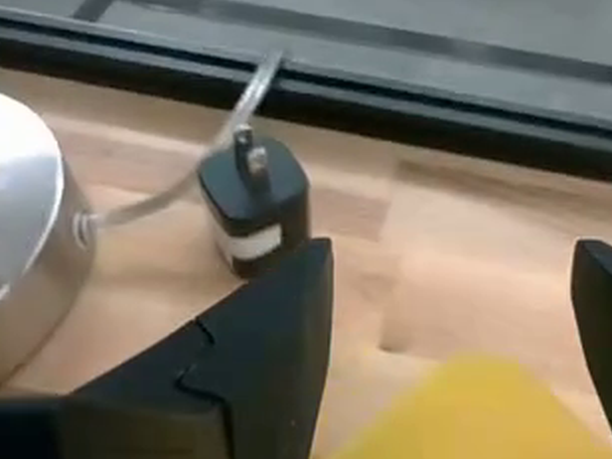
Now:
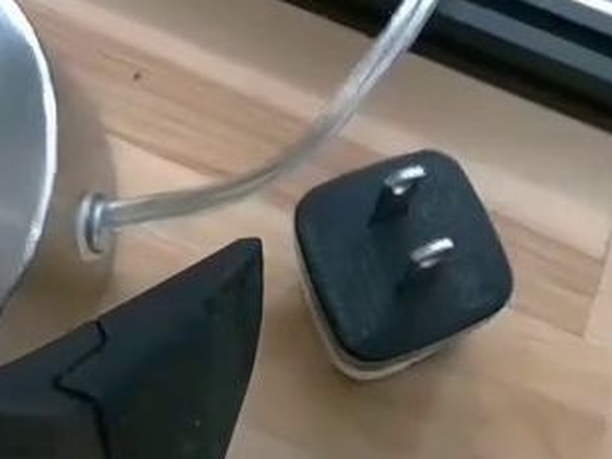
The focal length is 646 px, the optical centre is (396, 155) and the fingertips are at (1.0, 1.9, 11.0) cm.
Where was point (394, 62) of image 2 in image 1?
[251, 118]
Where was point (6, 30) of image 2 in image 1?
[38, 131]
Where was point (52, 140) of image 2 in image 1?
[60, 184]
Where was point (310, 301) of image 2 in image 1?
[211, 216]
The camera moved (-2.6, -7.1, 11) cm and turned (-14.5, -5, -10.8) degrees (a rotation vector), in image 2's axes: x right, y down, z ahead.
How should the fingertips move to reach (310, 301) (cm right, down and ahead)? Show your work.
In image 1: (211, 216)
Lens distortion: small
With the camera's turn undone = (211, 216) rotated by (14.5, 5, 10.8) degrees = (276, 22)
Shift in y = 22 - 301 = -279 px
Pixels from centre = 22 - 155 = -133 px
Depth = (focal length * move down - pixels from centre * move ahead) / shift = (646 * (-7.1) - (-133) * 11) / (-279) = (-4586.6 - (-1463)) / (-279) = -3123.6 / (-279) = 11.2 cm
Right of the camera = (x - centre x) * depth / focal length = (310 - 396) * 11.2 / 646 = -1.5 cm
Down from the camera = (y - centre y) * depth / focal length = (301 - 155) * 11.2 / 646 = 2.5 cm
Offset = (right, down, depth) - fingertips = (-1.5, 2.5, 11.2) - (1.0, 1.9, 11.0) = (-2.5, 0.6, 0.2) cm
If I closed now, would that point be between the fingertips? maybe
